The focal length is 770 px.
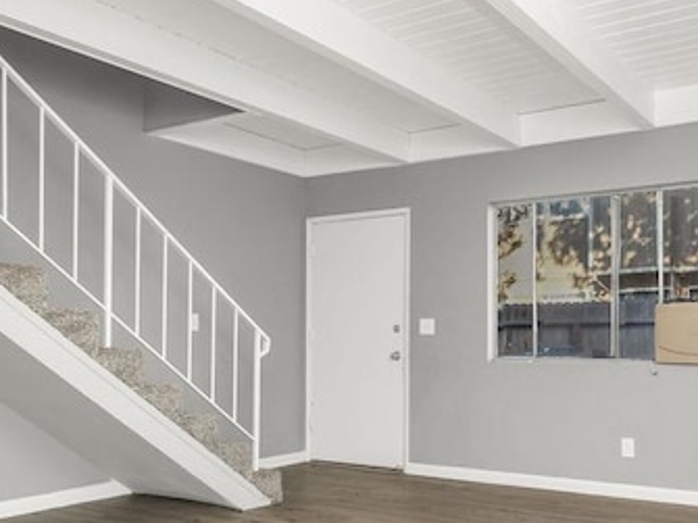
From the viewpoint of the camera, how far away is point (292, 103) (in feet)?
16.6

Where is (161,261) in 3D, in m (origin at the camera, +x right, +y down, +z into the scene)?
(-1.31, 0.01, 5.72)

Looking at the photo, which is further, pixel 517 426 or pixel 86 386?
pixel 517 426

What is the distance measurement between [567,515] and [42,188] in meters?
3.63

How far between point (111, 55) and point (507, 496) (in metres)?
3.58

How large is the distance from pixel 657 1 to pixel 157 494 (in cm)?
432

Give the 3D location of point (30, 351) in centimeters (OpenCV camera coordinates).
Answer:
(-149, 43, 385)

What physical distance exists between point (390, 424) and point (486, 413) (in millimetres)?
897

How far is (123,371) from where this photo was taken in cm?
415

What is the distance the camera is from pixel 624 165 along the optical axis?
5153 millimetres

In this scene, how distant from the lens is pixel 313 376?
6.70 metres

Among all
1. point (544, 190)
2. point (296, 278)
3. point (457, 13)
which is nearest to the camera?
point (457, 13)

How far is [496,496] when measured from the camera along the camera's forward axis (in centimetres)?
511

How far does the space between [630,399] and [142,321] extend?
11.2ft

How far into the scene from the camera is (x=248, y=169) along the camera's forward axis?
6.43 meters

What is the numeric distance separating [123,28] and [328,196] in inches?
114

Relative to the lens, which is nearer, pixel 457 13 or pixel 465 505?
pixel 457 13

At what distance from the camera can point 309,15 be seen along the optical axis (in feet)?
12.1

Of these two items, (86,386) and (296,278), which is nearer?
(86,386)

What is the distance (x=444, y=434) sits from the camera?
5876 millimetres

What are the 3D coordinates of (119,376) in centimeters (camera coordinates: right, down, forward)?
(-117, 60, 414)

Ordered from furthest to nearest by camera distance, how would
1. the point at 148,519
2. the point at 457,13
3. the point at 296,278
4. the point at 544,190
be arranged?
the point at 296,278
the point at 544,190
the point at 148,519
the point at 457,13

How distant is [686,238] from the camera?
498 cm
